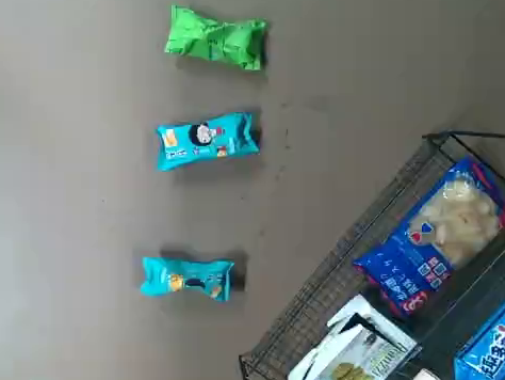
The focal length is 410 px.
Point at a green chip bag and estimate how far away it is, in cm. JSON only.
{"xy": [196, 36], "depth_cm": 49.1}
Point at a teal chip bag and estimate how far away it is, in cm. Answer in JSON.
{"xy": [165, 274], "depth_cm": 53.6}
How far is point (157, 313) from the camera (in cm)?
59.0
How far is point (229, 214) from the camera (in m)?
0.566
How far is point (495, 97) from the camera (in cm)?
53.3
